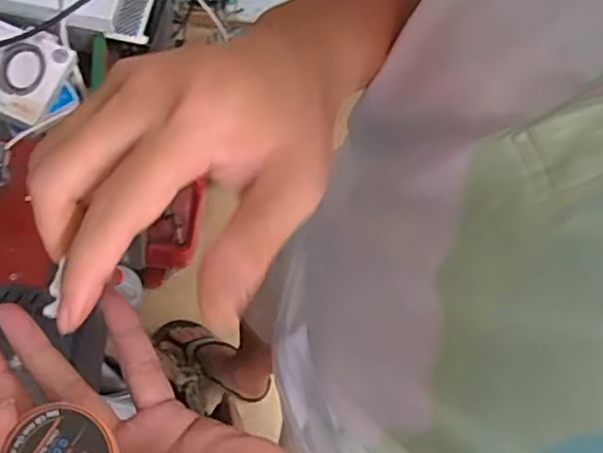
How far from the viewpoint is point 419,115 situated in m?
0.321

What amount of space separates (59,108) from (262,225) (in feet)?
1.756

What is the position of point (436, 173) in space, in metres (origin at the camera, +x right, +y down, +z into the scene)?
(0.058, -0.024, 0.307)

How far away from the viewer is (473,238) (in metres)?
0.283

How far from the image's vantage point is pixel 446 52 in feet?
0.962

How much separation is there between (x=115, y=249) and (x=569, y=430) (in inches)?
6.69

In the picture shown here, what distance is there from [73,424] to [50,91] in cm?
53.4

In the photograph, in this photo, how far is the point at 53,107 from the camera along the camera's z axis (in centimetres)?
68.9

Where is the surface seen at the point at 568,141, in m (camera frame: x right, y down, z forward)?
(0.086, -0.028, 0.234)

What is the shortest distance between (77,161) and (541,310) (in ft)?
0.588

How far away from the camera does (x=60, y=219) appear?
0.245m

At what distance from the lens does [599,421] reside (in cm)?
21.9

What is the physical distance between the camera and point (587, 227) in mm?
229

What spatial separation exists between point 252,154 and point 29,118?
52.1 cm

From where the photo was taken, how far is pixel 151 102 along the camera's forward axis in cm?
24.2

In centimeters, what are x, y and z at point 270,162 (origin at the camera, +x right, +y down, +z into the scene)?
(-1.4, -2.4, 24.8)

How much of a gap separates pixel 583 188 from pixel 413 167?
108 mm

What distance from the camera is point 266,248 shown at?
24.2cm
